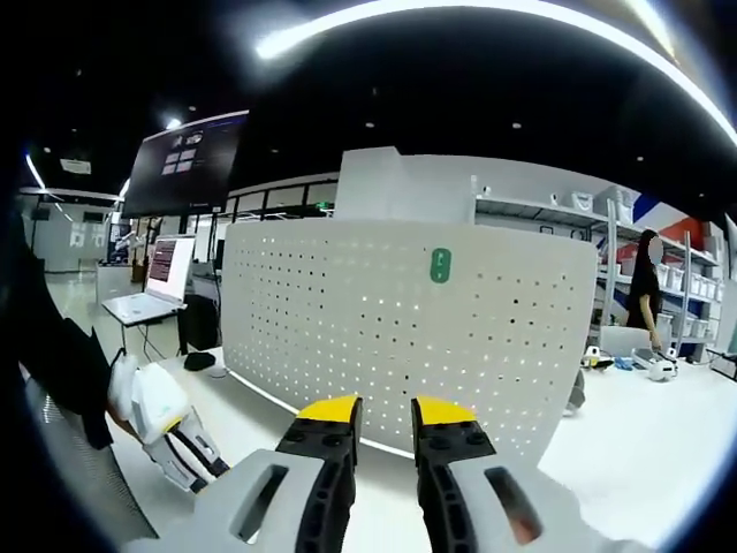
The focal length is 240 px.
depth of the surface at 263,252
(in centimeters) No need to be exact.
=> 44
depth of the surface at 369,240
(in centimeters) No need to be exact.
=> 35
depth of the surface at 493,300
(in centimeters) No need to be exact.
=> 28
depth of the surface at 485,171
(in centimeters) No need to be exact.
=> 245
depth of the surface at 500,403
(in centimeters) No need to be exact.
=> 28
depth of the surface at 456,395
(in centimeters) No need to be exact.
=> 30
